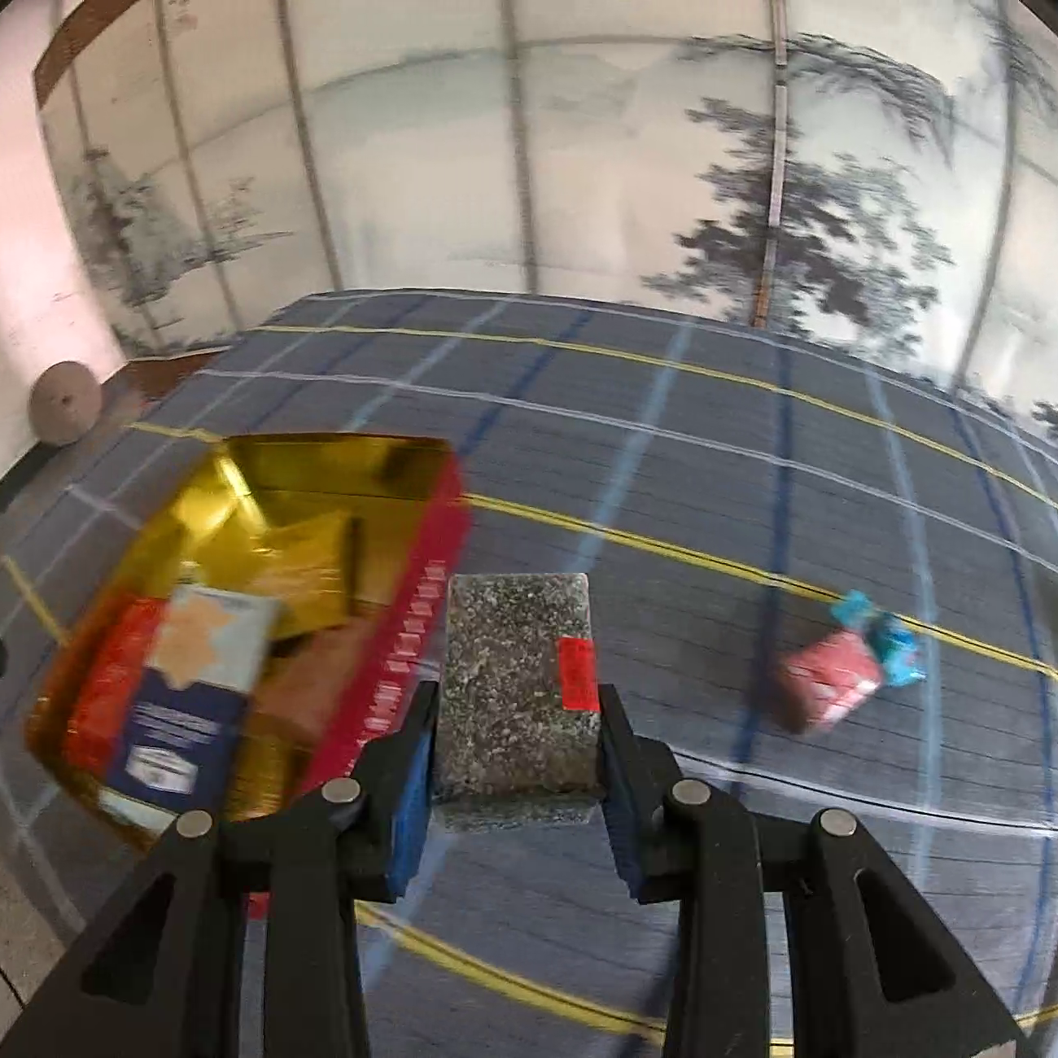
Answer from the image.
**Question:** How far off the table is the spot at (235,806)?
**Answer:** about 25 millimeters

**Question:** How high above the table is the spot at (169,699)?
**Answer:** about 43 millimeters

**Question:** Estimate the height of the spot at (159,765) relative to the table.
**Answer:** about 42 millimeters

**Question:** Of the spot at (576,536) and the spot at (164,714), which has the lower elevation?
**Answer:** the spot at (576,536)

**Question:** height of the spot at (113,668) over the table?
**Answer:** about 37 millimeters

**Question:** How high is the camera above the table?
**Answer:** about 196 millimeters

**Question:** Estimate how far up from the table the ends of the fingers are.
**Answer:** about 75 millimeters

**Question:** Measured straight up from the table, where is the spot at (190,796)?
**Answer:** about 36 millimeters

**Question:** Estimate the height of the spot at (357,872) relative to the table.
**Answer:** about 123 millimeters

